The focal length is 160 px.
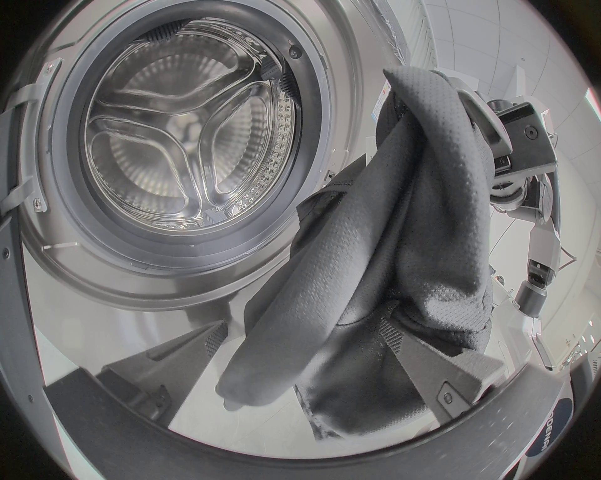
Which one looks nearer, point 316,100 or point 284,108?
point 316,100

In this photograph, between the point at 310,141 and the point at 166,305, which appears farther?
the point at 310,141

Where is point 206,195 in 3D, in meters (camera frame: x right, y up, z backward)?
(-0.279, 0.133, -0.438)

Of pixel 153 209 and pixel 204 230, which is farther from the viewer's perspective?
pixel 153 209

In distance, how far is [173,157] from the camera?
308mm

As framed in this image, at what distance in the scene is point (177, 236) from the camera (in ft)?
0.715

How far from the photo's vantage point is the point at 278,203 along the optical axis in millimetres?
288

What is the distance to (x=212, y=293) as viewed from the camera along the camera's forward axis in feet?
0.790

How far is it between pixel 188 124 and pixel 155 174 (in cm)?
14.7

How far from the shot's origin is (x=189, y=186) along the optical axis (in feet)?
1.269

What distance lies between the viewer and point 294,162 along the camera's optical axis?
27.5 cm

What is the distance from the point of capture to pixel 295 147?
26.6 cm

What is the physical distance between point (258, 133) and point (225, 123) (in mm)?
109

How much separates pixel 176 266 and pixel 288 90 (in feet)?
0.954

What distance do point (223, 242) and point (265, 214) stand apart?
0.090m

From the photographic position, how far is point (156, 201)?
0.337 metres

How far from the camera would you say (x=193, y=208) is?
43.3cm

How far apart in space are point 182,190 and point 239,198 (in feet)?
0.567

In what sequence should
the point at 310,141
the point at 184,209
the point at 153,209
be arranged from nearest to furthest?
the point at 310,141
the point at 153,209
the point at 184,209

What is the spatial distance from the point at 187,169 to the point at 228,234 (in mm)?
254

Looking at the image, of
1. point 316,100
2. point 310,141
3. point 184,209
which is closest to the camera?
point 316,100

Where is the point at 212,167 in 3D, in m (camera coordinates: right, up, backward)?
(-0.244, 0.203, -0.400)

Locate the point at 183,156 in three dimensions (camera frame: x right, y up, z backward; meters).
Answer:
(-0.286, 0.206, -0.321)
